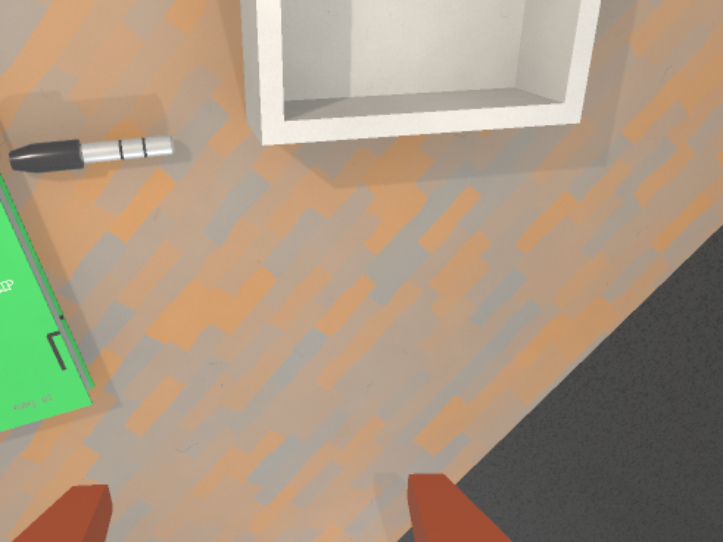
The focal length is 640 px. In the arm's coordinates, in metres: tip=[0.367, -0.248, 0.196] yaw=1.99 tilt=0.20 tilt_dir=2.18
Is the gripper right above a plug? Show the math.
Plug: pixel (84, 153)
Spot straight below the gripper: (211, 265)
Error right in the image ~ -0.037 m
Error up in the image ~ 0.048 m
Image right, in the arm's axes = (cos(yaw), sin(yaw)) = (cos(1.99), sin(1.99)) = (-0.407, 0.913)
Image up, in the arm's axes = (-sin(yaw), cos(yaw)) = (-0.913, -0.407)
Move = error right * image right + error up * image up = -0.037 * (-0.407, 0.913) + 0.048 * (-0.913, -0.407) = (-0.029, -0.053) m
New position = tip + move = (0.367, -0.248) + (-0.029, -0.053) = (0.338, -0.301) m
Distance to move = sqrt((-0.029)**2 + (-0.053)**2) = 0.060 m
Lined up (within 0.02 m)? 0.060 >= 0.02, so no
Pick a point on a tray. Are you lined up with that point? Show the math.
Tray: pixel (418, 2)
Spot straight below the gripper: (211, 265)
Error right in the image ~ 0.076 m
Error up in the image ~ 0.089 m
Image right, in the arm's axes = (cos(yaw), sin(yaw)) = (cos(1.99), sin(1.99)) = (-0.407, 0.913)
Image up, in the arm's axes = (-sin(yaw), cos(yaw)) = (-0.913, -0.407)
Move = error right * image right + error up * image up = 0.076 * (-0.407, 0.913) + 0.089 * (-0.913, -0.407) = (-0.112, 0.033) m
New position = tip + move = (0.367, -0.248) + (-0.112, 0.033) = (0.255, -0.215) m
Distance to move = sqrt((-0.112)**2 + 0.033**2) = 0.117 m
Lined up (within 0.02 m)? 0.117 >= 0.02, so no
